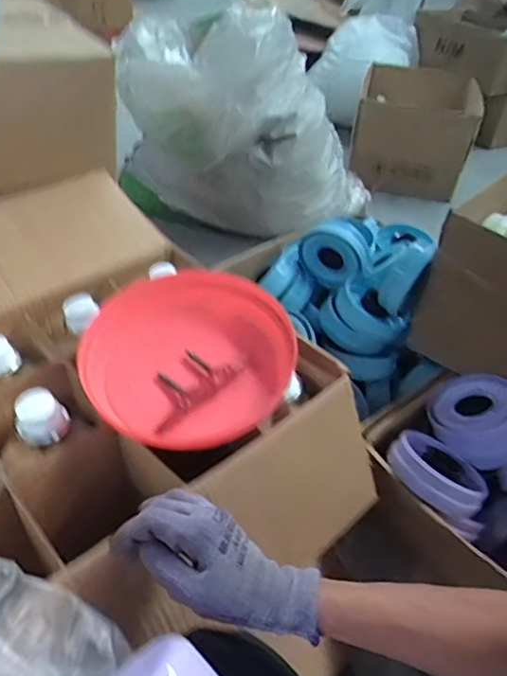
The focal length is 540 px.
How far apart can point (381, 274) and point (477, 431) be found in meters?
0.332

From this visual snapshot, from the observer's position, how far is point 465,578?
2.167ft

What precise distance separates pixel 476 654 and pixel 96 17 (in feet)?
8.756

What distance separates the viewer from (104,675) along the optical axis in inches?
13.95

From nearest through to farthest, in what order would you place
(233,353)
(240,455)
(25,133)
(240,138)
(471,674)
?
(471,674) < (240,455) < (233,353) < (25,133) < (240,138)

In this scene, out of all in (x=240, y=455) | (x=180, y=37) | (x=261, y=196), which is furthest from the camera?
(x=180, y=37)

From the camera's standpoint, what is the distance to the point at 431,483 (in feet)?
2.261

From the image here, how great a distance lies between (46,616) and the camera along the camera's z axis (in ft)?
1.264

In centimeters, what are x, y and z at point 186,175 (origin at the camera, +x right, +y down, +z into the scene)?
(-20.7, -50.1, 167.9)

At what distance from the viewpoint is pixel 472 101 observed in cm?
209.1

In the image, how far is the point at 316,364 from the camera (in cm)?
66.7

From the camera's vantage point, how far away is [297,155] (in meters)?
1.552

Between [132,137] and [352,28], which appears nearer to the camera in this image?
[132,137]

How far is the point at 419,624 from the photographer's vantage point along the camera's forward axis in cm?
39.8

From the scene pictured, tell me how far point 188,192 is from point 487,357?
3.868 ft

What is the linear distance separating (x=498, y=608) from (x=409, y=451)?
32.6cm

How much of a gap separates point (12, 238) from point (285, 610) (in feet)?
1.967

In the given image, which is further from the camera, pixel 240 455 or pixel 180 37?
pixel 180 37

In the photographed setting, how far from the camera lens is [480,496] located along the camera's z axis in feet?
2.286

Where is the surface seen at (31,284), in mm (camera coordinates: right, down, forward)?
(-292, -70, 718)

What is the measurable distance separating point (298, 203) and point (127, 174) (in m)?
0.606

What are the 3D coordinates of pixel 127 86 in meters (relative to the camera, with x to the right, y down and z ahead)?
(-0.354, -0.706, 1.530)
